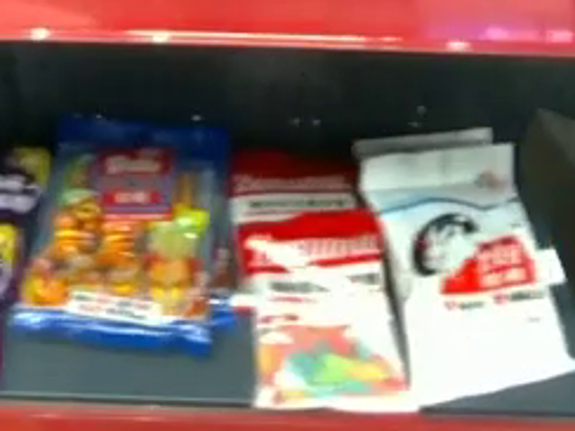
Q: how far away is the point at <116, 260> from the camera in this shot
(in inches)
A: It's 25.0 inches away.
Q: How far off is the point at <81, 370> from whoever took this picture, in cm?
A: It's 59.6 centimeters away.
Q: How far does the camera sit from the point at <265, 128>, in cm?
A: 77.2 centimeters, roughly.
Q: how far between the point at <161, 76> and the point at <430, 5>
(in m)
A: About 0.444 meters apart.
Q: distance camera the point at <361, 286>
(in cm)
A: It's about 64.2 centimeters away.
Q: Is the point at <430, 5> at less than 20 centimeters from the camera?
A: No.
